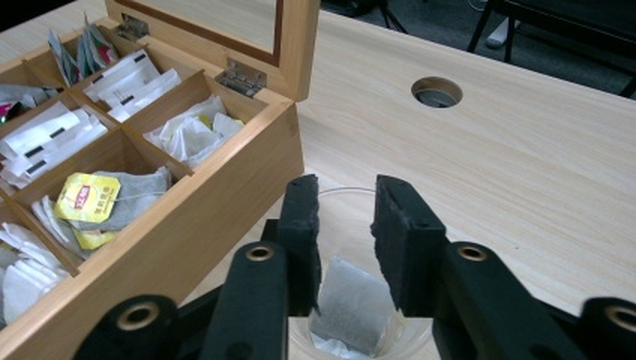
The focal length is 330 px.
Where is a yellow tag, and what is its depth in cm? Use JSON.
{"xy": [87, 198], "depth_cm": 18.9}
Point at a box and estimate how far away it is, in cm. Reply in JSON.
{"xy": [158, 258], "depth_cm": 17.5}
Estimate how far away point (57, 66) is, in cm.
27.7
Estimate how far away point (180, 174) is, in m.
0.19
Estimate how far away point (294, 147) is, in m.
0.24
